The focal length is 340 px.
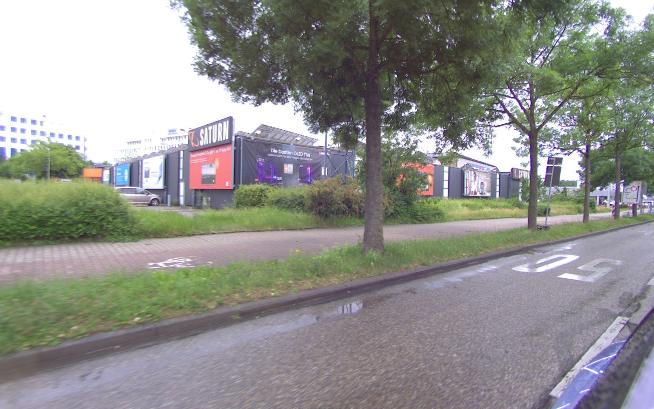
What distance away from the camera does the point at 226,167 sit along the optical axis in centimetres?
2273

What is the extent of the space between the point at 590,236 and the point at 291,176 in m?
17.6

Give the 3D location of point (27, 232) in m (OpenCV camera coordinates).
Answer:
(-7.10, 0.75, 8.13)

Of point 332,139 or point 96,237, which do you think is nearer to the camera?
point 96,237

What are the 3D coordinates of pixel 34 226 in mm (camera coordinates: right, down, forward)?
(-7002, 609, 8220)

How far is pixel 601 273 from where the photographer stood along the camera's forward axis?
24.0 feet

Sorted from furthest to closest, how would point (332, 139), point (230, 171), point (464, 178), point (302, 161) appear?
1. point (464, 178)
2. point (302, 161)
3. point (230, 171)
4. point (332, 139)

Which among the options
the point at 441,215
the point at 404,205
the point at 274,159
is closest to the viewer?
the point at 404,205

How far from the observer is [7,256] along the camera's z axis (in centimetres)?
671

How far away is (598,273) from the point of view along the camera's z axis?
24.1 ft

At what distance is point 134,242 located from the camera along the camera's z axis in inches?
344

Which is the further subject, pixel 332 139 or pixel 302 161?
pixel 302 161

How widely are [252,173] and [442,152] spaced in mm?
12153

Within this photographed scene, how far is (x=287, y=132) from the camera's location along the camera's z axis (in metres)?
27.5

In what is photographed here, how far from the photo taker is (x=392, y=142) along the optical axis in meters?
18.8

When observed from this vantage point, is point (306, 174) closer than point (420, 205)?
No

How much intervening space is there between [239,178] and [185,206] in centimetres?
811

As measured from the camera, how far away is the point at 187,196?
29141mm

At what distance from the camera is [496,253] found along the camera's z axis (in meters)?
9.59

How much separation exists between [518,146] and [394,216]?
12196 millimetres

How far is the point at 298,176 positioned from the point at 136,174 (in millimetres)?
27419

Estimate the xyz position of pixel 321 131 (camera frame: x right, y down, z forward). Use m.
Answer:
(-0.05, -2.20, 11.17)

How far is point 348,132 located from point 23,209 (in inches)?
351
